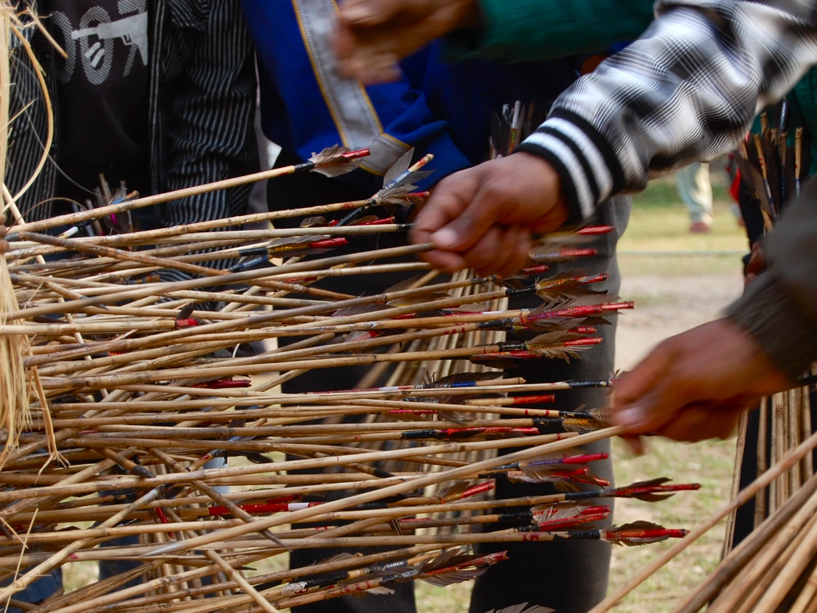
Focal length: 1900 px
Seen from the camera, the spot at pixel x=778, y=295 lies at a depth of 143 centimeters.
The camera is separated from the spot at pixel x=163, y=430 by 164 centimeters.
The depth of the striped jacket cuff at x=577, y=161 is 158 centimeters.
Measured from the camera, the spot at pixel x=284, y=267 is 174 centimeters away.
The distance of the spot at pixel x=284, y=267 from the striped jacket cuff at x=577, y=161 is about 31 centimeters.
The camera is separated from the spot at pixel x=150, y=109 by 218 centimeters.
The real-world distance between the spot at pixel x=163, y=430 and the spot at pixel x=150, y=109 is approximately 65 centimeters.
